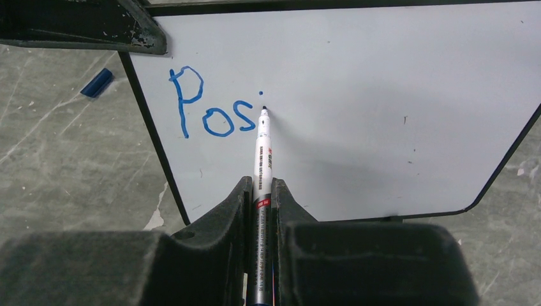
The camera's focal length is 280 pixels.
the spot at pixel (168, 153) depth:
21.9 centimetres
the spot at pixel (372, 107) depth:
20.3 centimetres
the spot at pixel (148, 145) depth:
32.5 centimetres
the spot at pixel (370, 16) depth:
16.4 centimetres
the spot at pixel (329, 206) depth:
27.0 centimetres
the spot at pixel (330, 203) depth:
26.8 centimetres
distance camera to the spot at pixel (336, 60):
18.0 centimetres
